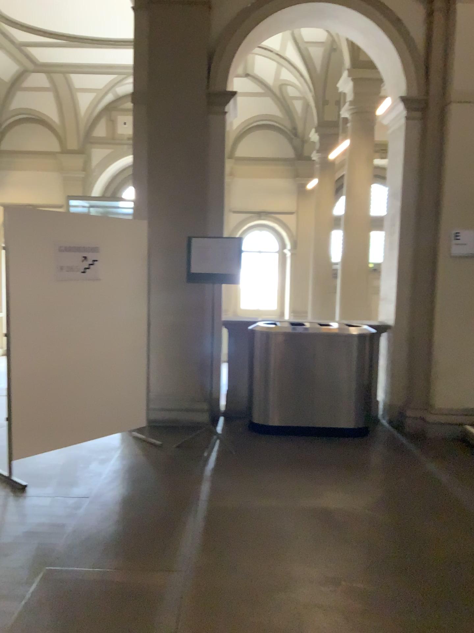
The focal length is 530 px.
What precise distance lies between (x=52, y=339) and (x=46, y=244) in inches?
27.4

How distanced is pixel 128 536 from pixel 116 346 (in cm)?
176

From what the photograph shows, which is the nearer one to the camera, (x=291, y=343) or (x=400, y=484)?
(x=400, y=484)

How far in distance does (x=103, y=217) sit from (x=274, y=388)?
213 cm

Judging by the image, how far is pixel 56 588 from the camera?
2.52 meters

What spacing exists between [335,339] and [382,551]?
7.34 feet

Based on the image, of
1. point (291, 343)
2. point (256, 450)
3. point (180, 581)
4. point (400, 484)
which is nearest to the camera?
point (180, 581)

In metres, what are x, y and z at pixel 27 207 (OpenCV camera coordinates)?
(-1.51, -0.77, 3.78)

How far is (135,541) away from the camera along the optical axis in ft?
9.73

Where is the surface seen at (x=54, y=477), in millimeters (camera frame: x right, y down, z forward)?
(-1325, 1171, 3801)

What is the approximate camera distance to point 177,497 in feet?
11.6

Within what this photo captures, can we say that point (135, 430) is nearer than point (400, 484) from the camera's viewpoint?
No

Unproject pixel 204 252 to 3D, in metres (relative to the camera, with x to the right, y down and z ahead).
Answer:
(-0.28, -0.53, 4.52)

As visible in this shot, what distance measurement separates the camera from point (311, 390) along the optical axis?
4.90m

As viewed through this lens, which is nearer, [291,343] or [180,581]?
[180,581]

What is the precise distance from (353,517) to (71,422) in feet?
7.32

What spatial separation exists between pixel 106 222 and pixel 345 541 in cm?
292

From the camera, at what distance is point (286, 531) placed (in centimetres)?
311

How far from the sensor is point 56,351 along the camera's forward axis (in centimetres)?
397

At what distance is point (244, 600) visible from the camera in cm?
247

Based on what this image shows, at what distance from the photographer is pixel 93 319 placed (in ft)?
13.8

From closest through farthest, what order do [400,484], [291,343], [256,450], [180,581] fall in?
[180,581] < [400,484] < [256,450] < [291,343]

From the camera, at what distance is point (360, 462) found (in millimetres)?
4258
